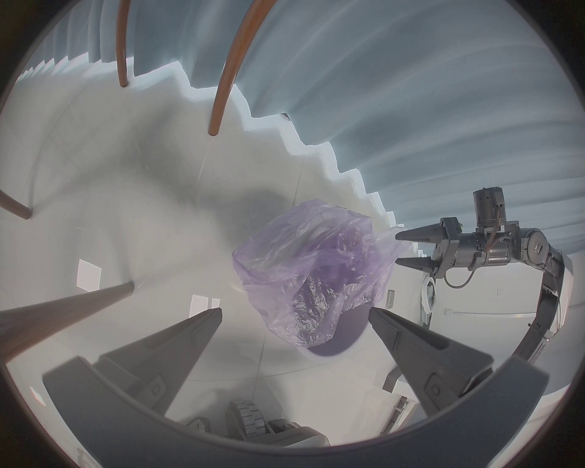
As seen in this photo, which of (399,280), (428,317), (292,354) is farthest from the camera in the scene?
(428,317)

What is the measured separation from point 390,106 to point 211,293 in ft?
2.331

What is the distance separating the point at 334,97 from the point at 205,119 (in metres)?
0.365

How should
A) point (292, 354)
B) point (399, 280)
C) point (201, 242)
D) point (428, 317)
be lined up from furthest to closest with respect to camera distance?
point (428, 317)
point (399, 280)
point (292, 354)
point (201, 242)

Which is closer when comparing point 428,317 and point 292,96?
point 292,96

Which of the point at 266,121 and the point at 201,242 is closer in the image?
the point at 201,242

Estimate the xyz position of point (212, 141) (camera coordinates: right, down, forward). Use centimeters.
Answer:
(-21.9, -25.6, 36.5)

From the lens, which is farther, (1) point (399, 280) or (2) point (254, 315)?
(1) point (399, 280)

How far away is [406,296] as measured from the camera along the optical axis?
41.54 inches

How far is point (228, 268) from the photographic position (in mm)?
364

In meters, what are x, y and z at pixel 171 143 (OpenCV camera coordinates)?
(-0.305, -0.229, 0.302)

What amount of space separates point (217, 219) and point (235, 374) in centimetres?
42.1

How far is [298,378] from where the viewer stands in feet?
1.408

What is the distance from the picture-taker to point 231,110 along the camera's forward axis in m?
0.401

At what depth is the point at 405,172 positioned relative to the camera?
1.737 feet

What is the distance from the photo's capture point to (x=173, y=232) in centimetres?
30.1

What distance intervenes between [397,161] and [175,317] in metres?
0.883

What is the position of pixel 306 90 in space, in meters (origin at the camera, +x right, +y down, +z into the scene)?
(0.042, -0.429, 0.367)

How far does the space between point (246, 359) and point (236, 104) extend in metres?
0.773

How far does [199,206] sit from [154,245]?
136mm

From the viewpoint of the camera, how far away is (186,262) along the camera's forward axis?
310 millimetres

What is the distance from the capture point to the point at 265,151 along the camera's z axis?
457 millimetres

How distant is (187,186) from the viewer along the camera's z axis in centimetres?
32.5
